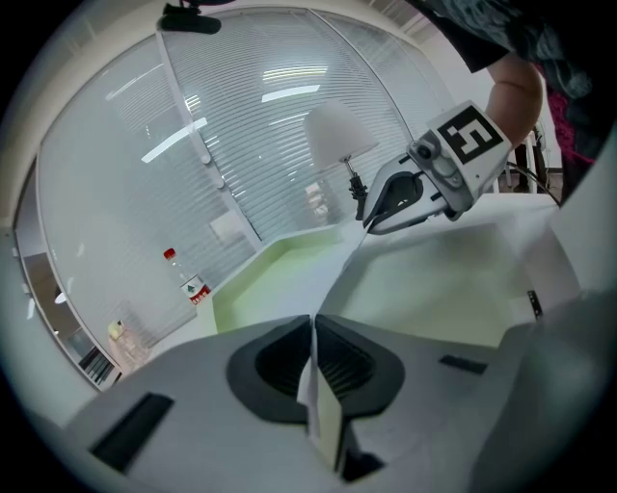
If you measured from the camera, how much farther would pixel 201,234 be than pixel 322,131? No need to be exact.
10 cm behind.
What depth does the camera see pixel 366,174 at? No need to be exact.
Approximately 60 cm.
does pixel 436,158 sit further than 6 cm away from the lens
Yes.
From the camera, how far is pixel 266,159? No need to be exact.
About 46 cm.
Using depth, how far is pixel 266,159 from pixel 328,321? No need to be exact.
Estimated: 54 cm.
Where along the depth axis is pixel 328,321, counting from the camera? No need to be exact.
10 cm, roughly.
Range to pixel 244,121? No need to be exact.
Depth: 40 cm.
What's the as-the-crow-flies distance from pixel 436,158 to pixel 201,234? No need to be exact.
Close to 59 cm.
